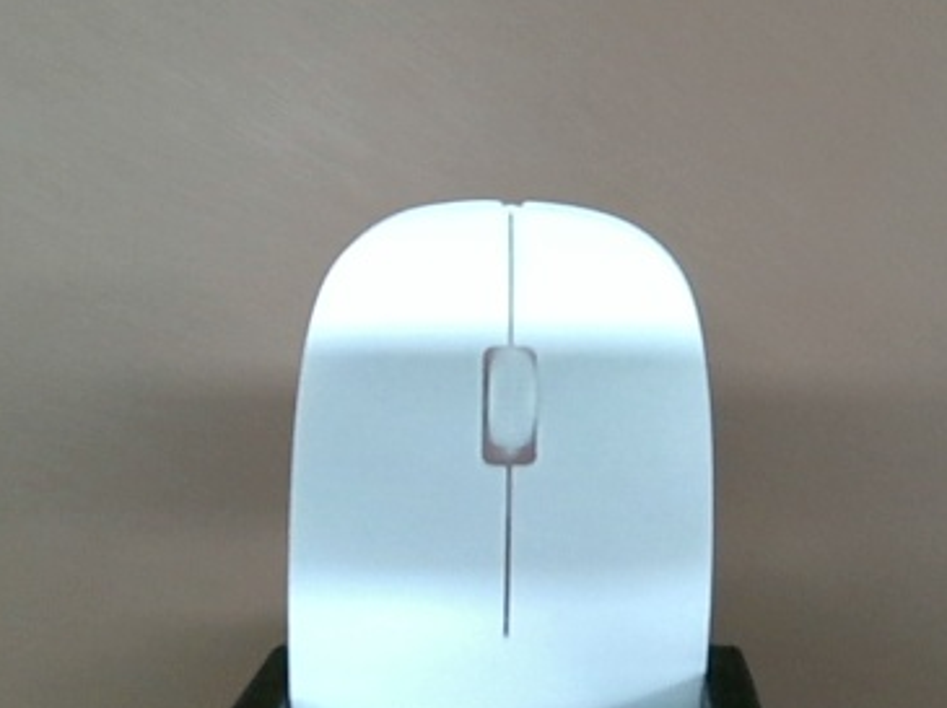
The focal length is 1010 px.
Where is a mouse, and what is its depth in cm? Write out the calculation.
Position in the image: (502, 507)
Opposite edges: (289, 564), (712, 564)
Size in pixels = 712 − 289 = 423 px
True size ≈ 5.8 cm
Distance = focal length × true size / size in pixels = 1010 × 5.8 / 423 = 13.8 cm
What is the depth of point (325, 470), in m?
0.135
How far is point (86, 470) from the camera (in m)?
0.227
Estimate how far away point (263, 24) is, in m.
0.227
